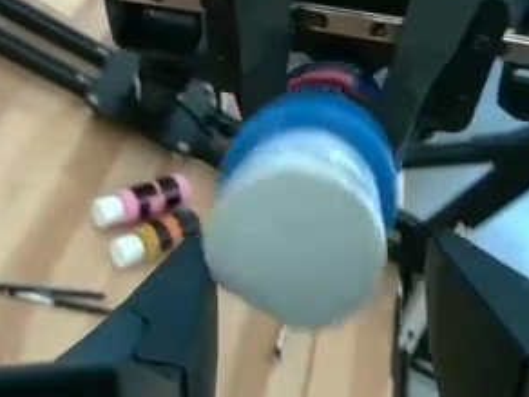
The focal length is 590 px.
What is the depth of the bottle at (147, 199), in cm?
59.0
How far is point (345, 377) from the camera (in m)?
0.595
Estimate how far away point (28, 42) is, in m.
0.638
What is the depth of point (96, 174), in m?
0.597
